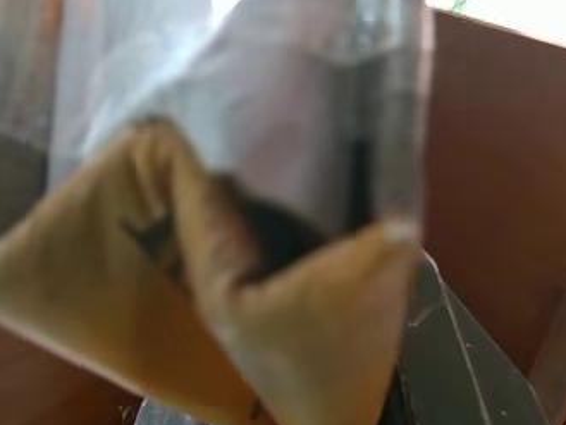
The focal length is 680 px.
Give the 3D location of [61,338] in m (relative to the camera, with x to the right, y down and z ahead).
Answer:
(-0.019, 0.011, 0.056)

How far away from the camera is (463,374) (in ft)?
0.227

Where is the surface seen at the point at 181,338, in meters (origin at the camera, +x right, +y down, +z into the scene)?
(-0.009, 0.011, 0.059)

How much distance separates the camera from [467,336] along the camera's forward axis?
7.4 cm

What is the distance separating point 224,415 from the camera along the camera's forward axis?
6.1cm

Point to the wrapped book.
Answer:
(195,143)

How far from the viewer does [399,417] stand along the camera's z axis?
0.065 meters

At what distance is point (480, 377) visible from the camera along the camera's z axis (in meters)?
0.069

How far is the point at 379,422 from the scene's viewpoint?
0.067 m

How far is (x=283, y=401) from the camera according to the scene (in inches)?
2.36

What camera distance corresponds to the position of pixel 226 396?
0.061 meters
